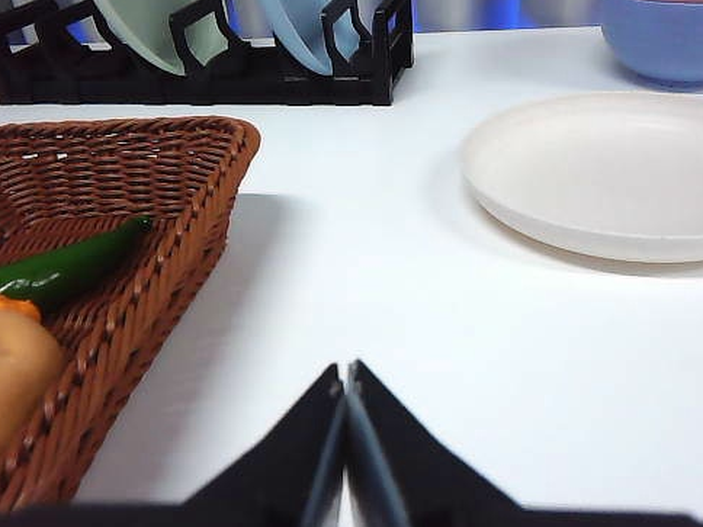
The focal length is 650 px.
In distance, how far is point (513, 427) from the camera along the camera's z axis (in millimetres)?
255

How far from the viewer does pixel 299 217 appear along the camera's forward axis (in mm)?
409

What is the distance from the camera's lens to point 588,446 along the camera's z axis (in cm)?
24.4

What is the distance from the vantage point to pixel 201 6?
610 mm

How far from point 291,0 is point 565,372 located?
0.430 m

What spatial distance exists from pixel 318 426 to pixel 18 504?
124 mm

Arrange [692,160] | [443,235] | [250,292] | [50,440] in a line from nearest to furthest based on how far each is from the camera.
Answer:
[50,440]
[250,292]
[443,235]
[692,160]

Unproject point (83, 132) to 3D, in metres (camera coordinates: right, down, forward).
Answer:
(-0.158, -0.077, 0.385)

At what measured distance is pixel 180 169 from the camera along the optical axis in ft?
1.255

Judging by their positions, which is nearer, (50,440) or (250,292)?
(50,440)

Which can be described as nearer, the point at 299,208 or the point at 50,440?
the point at 50,440

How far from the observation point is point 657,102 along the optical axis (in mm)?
451

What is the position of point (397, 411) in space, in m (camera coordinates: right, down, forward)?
(0.007, 0.024, 0.107)

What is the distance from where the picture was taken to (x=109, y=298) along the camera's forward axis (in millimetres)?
327

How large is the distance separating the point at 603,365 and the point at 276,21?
363 mm

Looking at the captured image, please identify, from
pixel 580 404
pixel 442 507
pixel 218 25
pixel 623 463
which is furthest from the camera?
pixel 218 25

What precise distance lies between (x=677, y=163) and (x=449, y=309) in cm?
20.1

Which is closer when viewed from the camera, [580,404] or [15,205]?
[580,404]

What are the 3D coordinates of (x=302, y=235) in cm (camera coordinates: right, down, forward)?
(-2.9, -1.7, 39.0)

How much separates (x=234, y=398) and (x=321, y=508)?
0.193 m

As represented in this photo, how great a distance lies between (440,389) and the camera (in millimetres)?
274

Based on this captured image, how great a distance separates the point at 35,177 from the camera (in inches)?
15.66

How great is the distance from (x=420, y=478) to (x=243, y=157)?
27.4 cm
